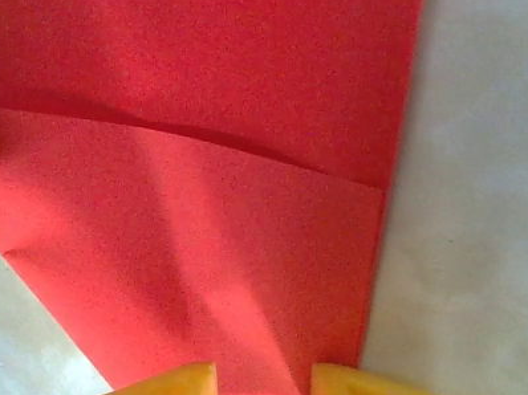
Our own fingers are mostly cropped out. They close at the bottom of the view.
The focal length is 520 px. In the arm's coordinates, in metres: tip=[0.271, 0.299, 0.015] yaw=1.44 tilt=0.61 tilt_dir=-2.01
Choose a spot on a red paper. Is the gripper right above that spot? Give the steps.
Red paper: at (177, 47)
Spot straight below the gripper: (274, 381)
Gap right in the picture ≈ -0.018 m
Gap up in the picture ≈ 0.059 m
Picture right, in the arm's axes = (cos(yaw), sin(yaw)) = (cos(1.44), sin(1.44)) = (0.130, 0.991)
Picture up, in the arm's axes = (-sin(yaw), cos(yaw)) = (-0.991, 0.130)
Move = gap right · picture right + gap up · picture up = -0.018 · (0.130, 0.991) + 0.059 · (-0.991, 0.130) = (-0.061, -0.010) m
New position = tip + move = (0.271, 0.299) + (-0.061, -0.010) = (0.210, 0.289) m
Length of the move = √((-0.061)² + (-0.010)²) = 0.062 m
Lined up (within 0.02 m)? 0.062 ≥ 0.02, so no
